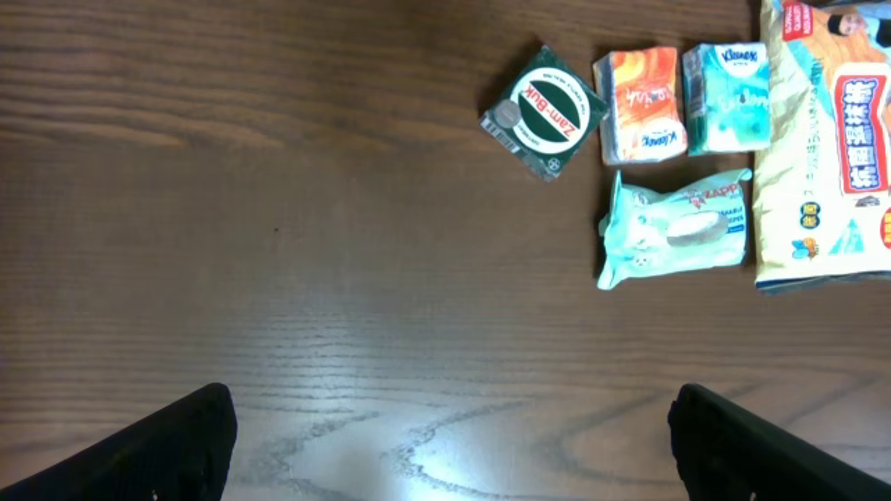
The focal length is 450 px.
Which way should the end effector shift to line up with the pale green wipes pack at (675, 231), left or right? right
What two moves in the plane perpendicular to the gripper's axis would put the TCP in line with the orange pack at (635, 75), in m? 0.124 m to the right / 0.045 m up
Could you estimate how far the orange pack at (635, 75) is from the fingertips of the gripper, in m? approximately 0.281 m
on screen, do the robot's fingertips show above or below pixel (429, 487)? above
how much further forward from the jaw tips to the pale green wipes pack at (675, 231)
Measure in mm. approximately 206 mm
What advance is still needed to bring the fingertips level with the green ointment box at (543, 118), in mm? approximately 233 mm
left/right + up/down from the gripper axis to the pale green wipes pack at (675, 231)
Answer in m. 0.152 m to the right / 0.049 m down
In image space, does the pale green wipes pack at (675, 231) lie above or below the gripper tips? above
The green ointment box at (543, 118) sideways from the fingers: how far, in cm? 6.2 cm to the right
